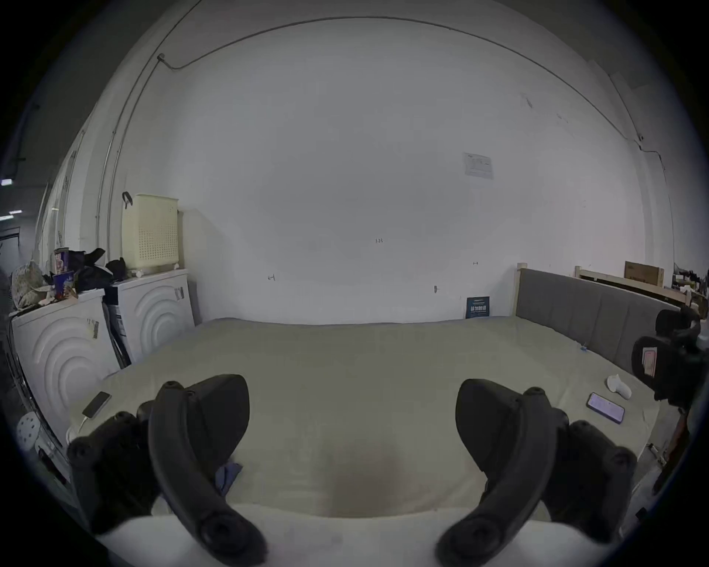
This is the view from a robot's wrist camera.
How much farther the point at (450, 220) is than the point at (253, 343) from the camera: 223mm.
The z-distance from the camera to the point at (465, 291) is 1170mm.
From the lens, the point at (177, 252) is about 1087mm away.
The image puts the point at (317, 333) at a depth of 1015mm.
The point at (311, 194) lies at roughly 1110mm from the camera.
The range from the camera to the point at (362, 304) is 1191mm.
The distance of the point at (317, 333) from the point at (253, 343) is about 314mm.
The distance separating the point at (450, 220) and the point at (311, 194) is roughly 821mm.
